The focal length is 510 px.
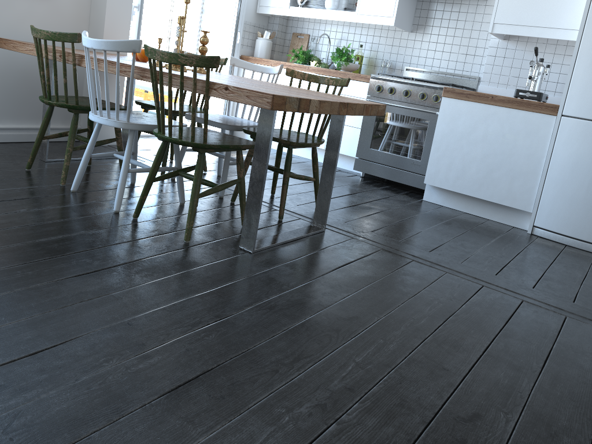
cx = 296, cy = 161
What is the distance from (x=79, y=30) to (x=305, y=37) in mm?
2366

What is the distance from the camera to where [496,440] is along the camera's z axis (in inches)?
50.4

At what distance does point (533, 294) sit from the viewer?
231cm

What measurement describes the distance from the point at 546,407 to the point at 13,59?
3617mm

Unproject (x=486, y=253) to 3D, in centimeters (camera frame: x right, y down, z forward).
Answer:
(106, 51, 284)

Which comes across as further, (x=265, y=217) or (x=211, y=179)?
(x=211, y=179)

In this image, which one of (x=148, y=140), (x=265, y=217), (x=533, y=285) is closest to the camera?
(x=533, y=285)

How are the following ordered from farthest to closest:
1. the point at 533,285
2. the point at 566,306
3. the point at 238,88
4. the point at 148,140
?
the point at 148,140
the point at 533,285
the point at 566,306
the point at 238,88

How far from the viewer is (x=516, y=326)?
196 centimetres

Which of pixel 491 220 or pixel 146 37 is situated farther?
pixel 146 37

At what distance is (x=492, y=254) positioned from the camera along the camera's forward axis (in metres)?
2.83

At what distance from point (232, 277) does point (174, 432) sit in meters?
0.86

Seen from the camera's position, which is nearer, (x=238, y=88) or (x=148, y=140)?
(x=238, y=88)

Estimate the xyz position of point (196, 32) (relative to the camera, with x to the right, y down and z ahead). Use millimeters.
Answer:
(-1035, -1335, 5283)

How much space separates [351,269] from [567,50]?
2770mm

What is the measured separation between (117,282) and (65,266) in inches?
8.6

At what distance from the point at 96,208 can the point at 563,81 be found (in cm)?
345

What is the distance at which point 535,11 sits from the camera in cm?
365

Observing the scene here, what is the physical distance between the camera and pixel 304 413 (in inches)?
49.6

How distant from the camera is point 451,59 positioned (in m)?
4.54

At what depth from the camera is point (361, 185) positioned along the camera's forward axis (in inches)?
161

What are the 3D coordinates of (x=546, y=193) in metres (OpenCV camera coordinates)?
(1.66, 0.21, 3.38)

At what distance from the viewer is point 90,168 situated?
10.6 ft
